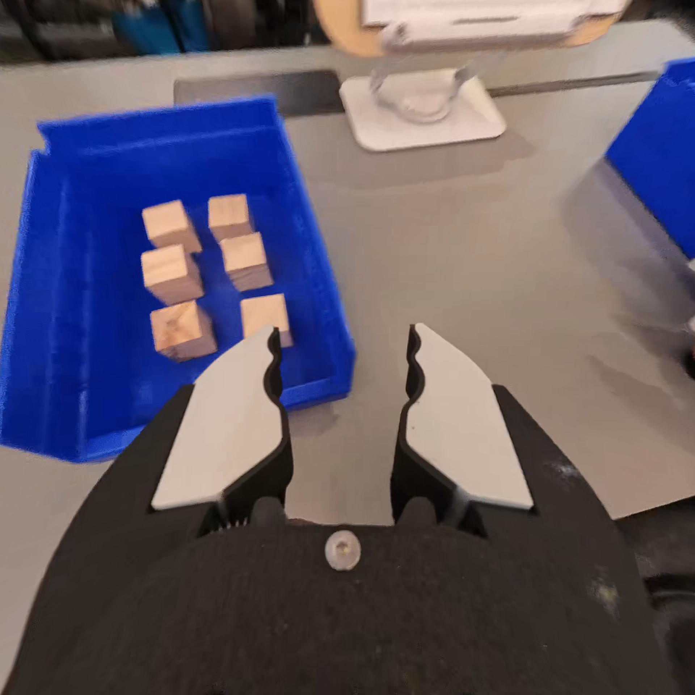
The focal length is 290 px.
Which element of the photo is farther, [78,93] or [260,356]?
[78,93]

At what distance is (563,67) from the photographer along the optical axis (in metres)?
0.507

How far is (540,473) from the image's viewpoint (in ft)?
0.214

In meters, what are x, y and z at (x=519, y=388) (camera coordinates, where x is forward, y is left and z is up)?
(0.294, -0.174, -0.041)

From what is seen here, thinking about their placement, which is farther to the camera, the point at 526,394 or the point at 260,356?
the point at 526,394

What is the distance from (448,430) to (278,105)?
54.7 centimetres

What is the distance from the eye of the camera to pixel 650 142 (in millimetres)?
366

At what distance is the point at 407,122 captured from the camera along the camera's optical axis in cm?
43.0

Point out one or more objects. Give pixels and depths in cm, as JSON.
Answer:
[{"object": "blue bin", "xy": [67, 263], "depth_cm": 24.4}]

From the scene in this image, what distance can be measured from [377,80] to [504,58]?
0.289 metres

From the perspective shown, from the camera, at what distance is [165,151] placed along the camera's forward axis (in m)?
0.300

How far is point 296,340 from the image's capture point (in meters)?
0.301

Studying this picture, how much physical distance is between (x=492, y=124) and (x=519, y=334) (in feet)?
1.126

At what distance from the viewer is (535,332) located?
0.318 m

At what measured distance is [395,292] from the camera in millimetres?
329

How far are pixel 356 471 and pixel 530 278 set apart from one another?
0.294 m

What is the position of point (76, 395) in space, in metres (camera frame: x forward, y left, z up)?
(0.218, 0.202, -0.036)

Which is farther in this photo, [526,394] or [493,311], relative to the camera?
[493,311]
